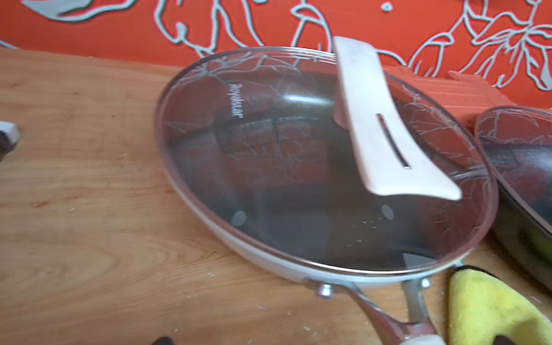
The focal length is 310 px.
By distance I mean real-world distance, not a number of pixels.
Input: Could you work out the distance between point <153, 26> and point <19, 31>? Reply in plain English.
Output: ~16.8 cm
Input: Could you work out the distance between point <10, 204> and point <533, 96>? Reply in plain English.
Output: ~93.9 cm
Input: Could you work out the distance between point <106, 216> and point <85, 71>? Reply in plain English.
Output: ~25.7 cm
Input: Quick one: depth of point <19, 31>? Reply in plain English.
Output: About 49.8 cm from the camera.
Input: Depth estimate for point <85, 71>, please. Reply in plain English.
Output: Close to 47.1 cm.
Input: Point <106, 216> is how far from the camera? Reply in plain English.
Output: 30.3 cm from the camera.
